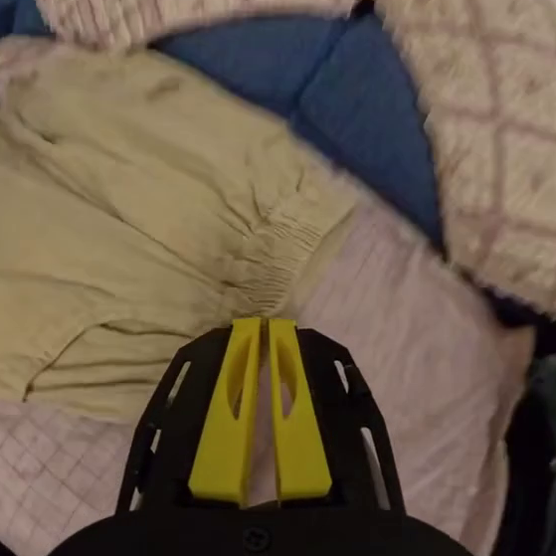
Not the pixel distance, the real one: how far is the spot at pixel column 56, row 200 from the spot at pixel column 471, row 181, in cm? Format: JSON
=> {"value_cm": 56.6}
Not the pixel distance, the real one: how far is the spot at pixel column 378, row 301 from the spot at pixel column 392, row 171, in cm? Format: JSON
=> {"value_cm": 24.1}
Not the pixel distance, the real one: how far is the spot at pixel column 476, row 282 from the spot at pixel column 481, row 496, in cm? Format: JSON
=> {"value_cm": 38.0}
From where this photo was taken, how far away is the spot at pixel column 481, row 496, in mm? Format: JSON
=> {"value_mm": 244}
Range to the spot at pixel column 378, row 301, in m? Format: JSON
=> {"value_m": 0.346}
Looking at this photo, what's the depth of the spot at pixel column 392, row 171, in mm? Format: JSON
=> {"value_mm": 439}
